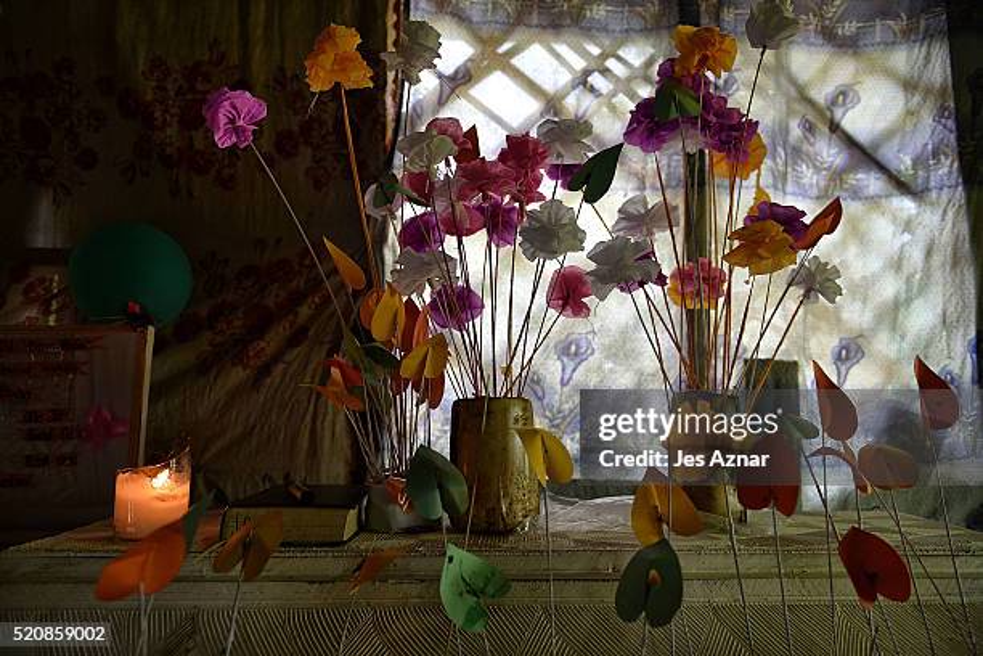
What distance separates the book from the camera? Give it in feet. 5.1 ft
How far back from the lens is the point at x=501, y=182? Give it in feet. 4.9 ft
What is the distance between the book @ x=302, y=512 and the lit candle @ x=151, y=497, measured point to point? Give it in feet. 0.9 ft
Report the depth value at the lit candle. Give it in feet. 5.5 ft
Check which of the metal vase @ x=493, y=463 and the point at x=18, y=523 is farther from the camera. The point at x=18, y=523
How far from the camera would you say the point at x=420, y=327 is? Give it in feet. 5.2 ft
